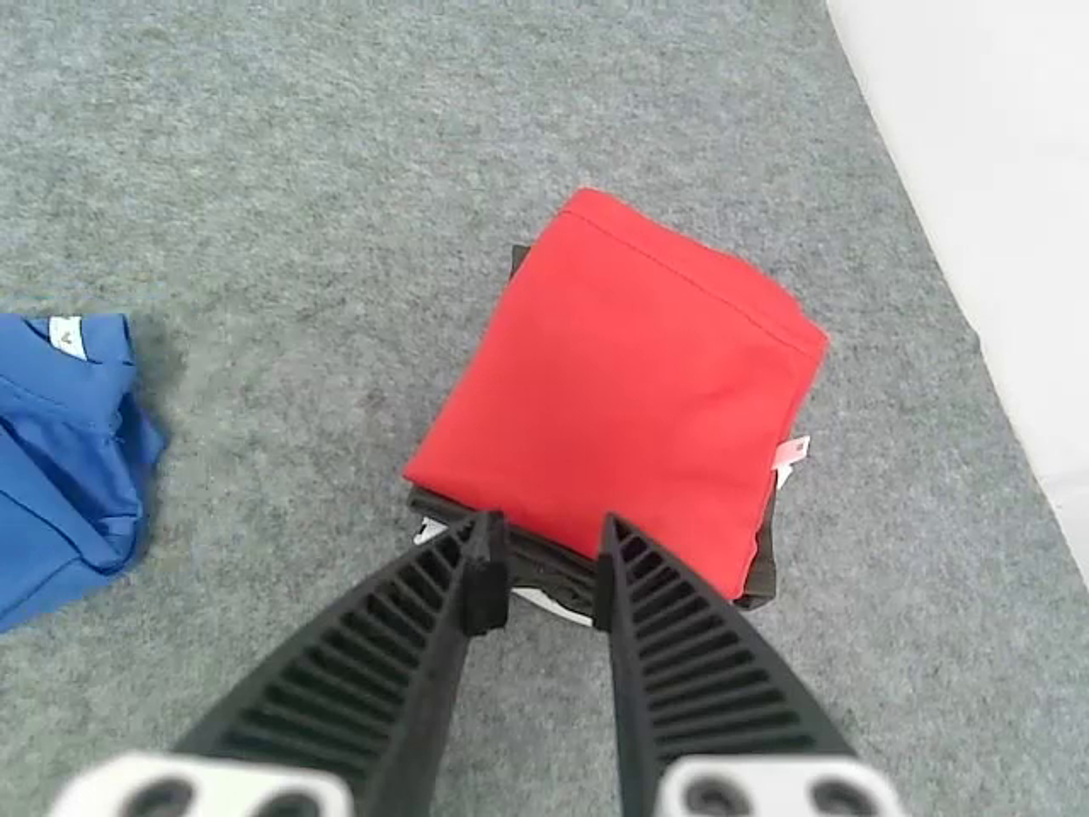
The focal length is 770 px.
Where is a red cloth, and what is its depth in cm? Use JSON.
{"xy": [640, 373], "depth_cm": 33.4}
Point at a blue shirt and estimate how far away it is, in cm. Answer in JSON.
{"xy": [80, 450], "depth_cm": 29.6}
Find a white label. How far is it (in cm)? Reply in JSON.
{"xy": [65, 332], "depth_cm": 30.5}
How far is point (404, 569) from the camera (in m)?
0.12
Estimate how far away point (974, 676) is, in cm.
38.8
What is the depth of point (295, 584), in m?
0.31
